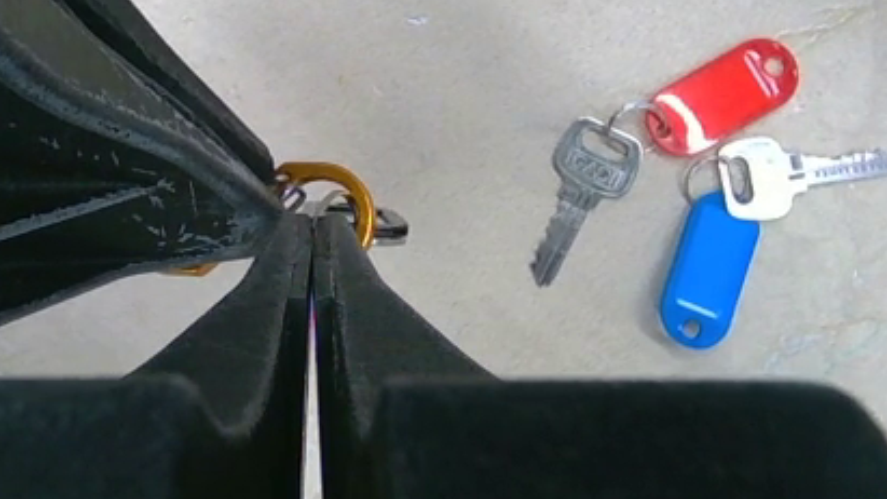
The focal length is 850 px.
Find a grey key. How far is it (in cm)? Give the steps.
Location: (590, 173)
Endpoints: (536, 281), (613, 129)
Size in pixels = √((613 − 536)² + (281 − 129)²) = 170 px
Real size ≈ 5.2 cm
Distance = focal length × real size / size in pixels = 850 × 5.2 / 170 = 26.0 cm
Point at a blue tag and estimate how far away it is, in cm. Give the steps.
Location: (708, 271)
Endpoints: (686, 344), (727, 212)
Size in pixels = √((727 − 686)² + (344 − 212)²) = 138 px
Real size ≈ 4.1 cm
Distance = focal length × real size / size in pixels = 850 × 4.1 / 138 = 25.3 cm
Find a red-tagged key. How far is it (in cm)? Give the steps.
Location: (743, 85)
Endpoints: (651, 139), (792, 55)
Size in pixels = √((792 − 651)² + (139 − 55)²) = 164 px
Real size ≈ 5.0 cm
Distance = focal length × real size / size in pixels = 850 × 5.0 / 164 = 25.9 cm
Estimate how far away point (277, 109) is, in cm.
26.8
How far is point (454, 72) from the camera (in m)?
0.26
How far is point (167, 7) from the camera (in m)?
0.27
